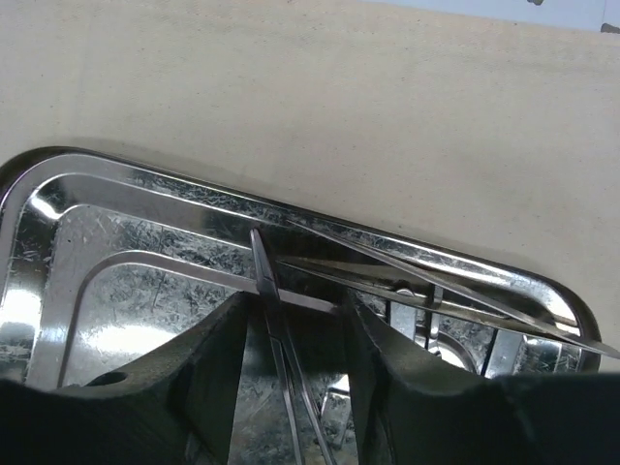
The tweezers at (x=292, y=377) lies roughly 35 mm from the fingertips.
